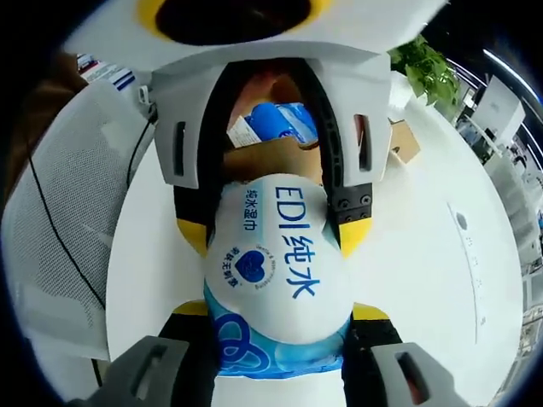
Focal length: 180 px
The scene depth at the spot at 356,88 is 5.3 centimeters.
Between the shoe box at 279,162 and the spot at 277,334, the one closer to the camera is the spot at 277,334.
Of the spot at 166,208 and the spot at 143,320, the more remote from the camera is the spot at 166,208.
Of the spot at 410,220 and the spot at 289,177, the one in front from the camera's view is the spot at 289,177.
A string stretched from the spot at 264,148 to the shoe box at 279,162 would measure 2.1 centimeters.
